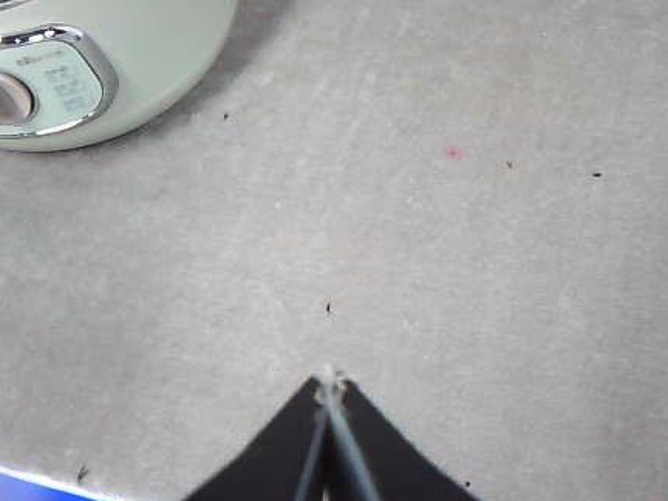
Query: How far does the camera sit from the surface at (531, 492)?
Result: 35.1 cm
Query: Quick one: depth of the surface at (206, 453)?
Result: 37.8 cm
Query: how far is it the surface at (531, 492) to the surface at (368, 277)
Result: 14.7 cm
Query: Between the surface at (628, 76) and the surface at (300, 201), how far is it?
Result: 23.0 cm
